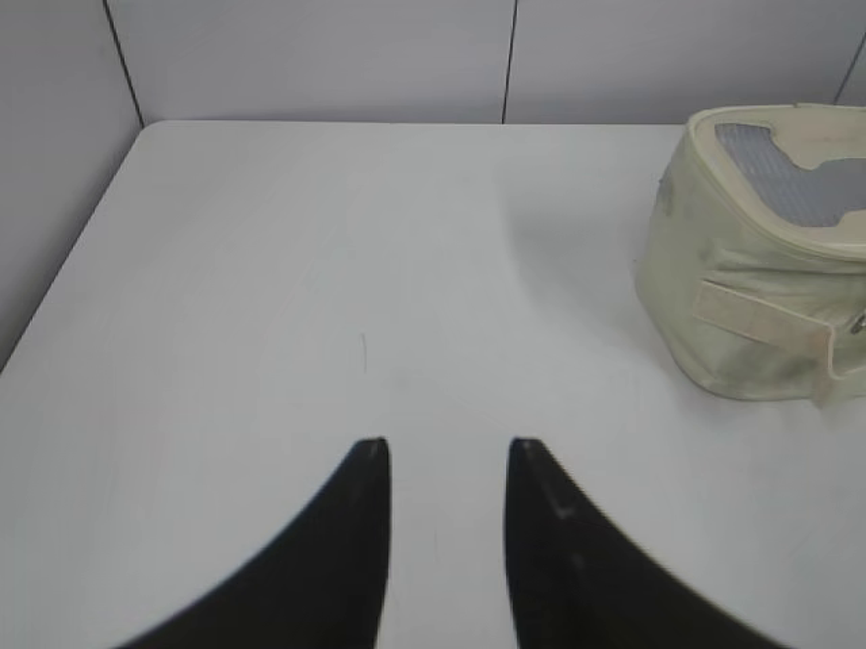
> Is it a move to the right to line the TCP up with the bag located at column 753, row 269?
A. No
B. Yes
B.
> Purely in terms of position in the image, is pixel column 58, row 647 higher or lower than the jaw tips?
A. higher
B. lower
B.
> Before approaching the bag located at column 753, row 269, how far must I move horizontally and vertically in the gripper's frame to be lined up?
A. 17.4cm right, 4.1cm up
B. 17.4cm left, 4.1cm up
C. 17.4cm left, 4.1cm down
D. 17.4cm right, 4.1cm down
D.
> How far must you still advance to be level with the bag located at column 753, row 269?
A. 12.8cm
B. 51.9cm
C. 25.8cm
C.
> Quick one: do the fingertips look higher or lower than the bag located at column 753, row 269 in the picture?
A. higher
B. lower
B.
